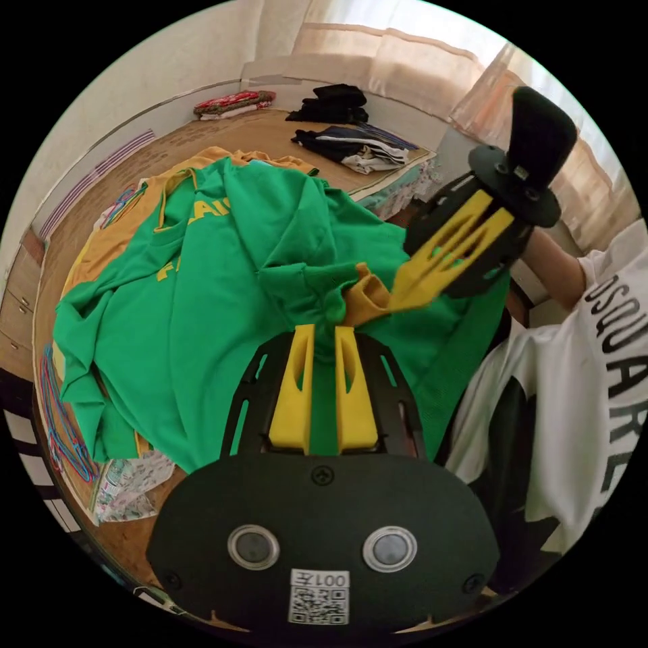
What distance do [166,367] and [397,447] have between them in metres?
0.229

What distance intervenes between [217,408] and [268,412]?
14.7 cm

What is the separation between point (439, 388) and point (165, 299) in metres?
0.332

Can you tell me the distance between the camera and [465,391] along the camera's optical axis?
0.554 feet

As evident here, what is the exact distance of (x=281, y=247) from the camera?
22.9 centimetres

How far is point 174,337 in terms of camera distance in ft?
0.566

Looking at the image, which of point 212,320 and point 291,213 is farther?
point 291,213

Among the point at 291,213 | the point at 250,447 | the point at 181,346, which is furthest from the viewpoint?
the point at 291,213

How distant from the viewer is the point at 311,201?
25.4 cm

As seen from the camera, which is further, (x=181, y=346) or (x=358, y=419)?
(x=181, y=346)

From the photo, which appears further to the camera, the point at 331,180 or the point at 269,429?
the point at 331,180

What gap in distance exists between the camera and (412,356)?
20.2cm

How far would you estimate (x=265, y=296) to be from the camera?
23.3 centimetres

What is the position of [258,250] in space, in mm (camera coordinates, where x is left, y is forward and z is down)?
(95, 237, -105)

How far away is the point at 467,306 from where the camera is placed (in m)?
0.198

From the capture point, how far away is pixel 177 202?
9.61 inches

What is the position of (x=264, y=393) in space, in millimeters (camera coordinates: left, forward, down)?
(27, 77, 29)

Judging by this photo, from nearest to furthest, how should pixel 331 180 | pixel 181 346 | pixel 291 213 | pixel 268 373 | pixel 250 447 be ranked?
pixel 250 447 < pixel 268 373 < pixel 181 346 < pixel 291 213 < pixel 331 180

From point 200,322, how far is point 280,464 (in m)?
0.200

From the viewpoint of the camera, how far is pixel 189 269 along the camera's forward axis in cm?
19.9

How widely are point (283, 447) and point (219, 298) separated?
0.671 ft

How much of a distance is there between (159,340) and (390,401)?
0.237 m

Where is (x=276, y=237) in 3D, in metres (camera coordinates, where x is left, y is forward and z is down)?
(0.074, 0.248, -0.129)
